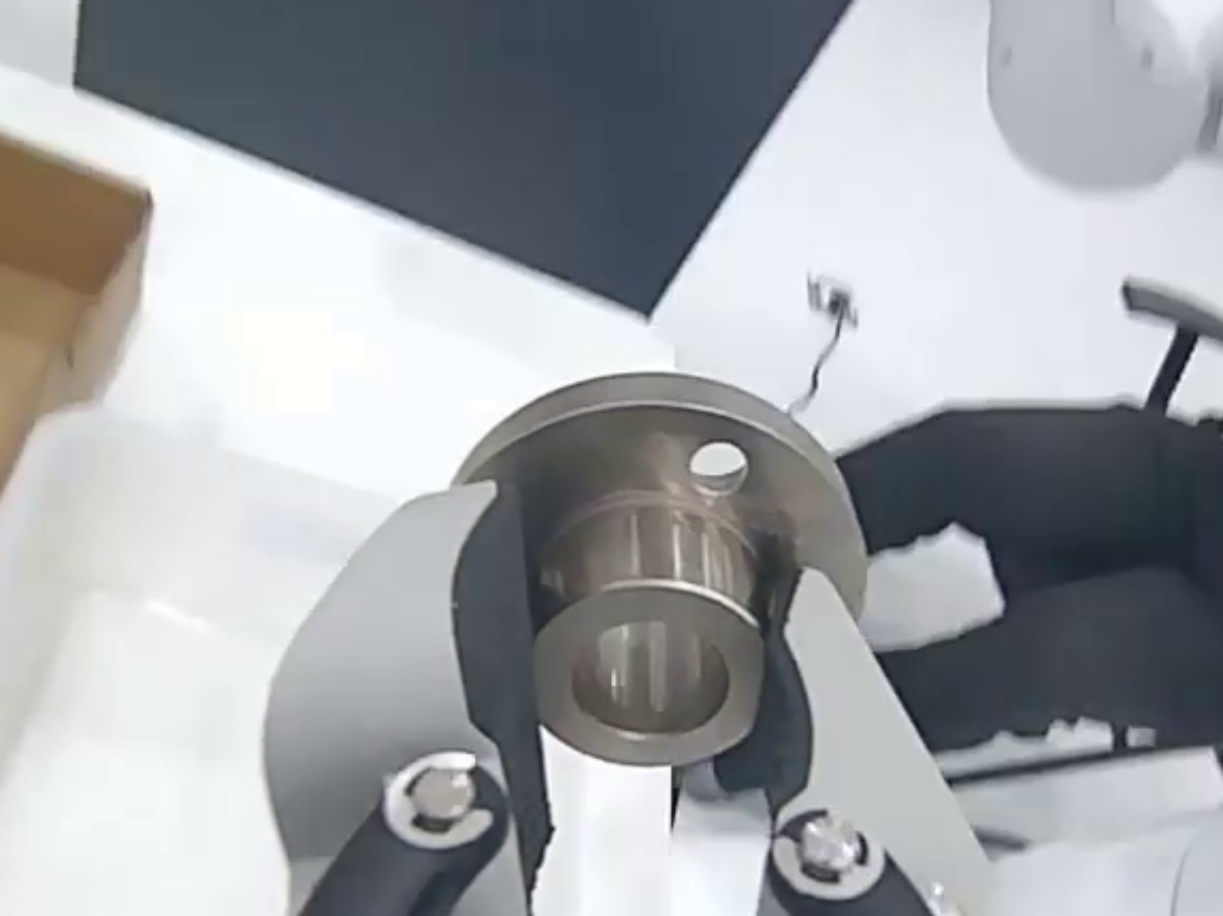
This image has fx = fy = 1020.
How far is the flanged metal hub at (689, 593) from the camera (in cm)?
13.3
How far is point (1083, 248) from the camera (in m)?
3.079
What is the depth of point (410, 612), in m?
0.103
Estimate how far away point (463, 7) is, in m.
1.045
